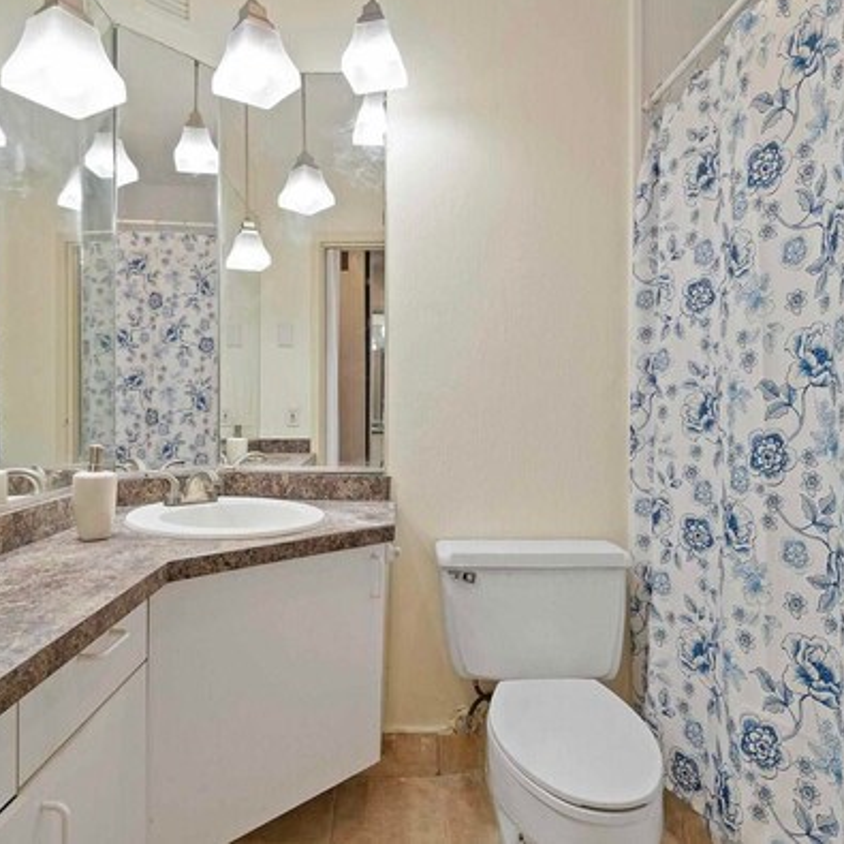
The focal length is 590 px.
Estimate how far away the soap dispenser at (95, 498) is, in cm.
125.3
